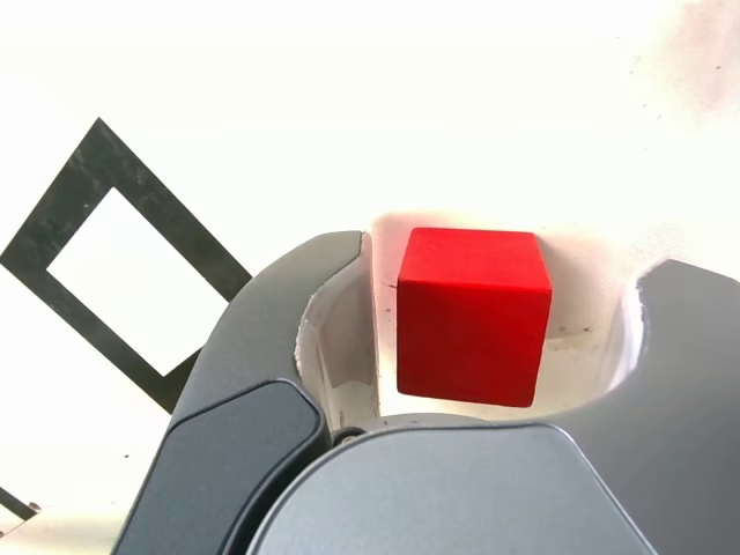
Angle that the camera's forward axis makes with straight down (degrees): 29
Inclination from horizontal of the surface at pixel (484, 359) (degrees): 3
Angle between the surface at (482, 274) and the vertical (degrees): 1
